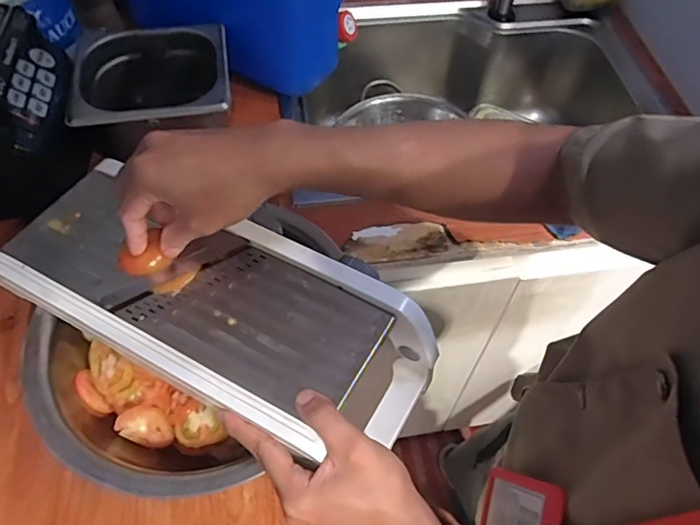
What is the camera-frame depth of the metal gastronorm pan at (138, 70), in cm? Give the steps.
Edge pixels: (72, 80), (229, 71)
Real span across the line of sight ~ 19.3 cm
Apparent span = sqrt((229 - 72)**2 + (80 - 71)**2) = 157 px
Focal length ~ 510 px
Distance from the camera = focal length * real span / apparent span = 510 * 19.3 / 157 = 62.7 cm
